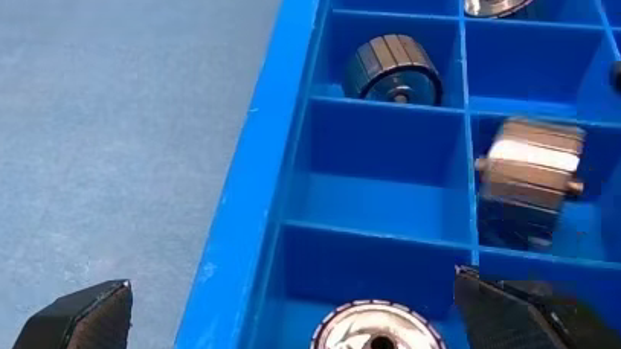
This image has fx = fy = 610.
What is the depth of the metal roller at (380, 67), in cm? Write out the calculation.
Actual size ~ 3.3 cm
Edge pixels: (348, 65), (437, 72)
Size in pixels = sqrt((437 - 348)**2 + (72 - 65)**2) = 89 px
Distance = focal length * actual size / size in pixels = 610 * 3.3 / 89 = 22.6 cm
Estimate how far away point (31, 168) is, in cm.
25.8
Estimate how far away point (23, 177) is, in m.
0.254
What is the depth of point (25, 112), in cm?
28.2
